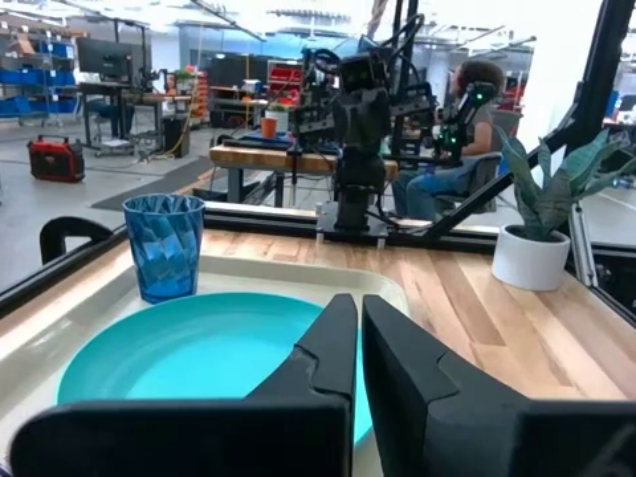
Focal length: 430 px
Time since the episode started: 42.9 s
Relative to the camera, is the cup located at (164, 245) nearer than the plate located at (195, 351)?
No
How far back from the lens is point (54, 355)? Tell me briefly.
Somewhere near 39.2 centimetres.
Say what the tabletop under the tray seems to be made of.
The tabletop seems to be made of wood.
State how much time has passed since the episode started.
42.9 s
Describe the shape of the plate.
The plate is round.
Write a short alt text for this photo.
A black gripper reaches over a turquoise plate and a blue cup on a tray, with a robotics workshop in the background.
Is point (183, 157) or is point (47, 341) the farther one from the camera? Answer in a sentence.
The farther one is point (183, 157).
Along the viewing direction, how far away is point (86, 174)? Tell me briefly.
448.5 centimetres from the camera.
